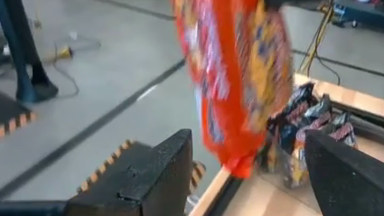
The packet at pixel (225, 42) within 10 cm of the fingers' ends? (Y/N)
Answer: Y
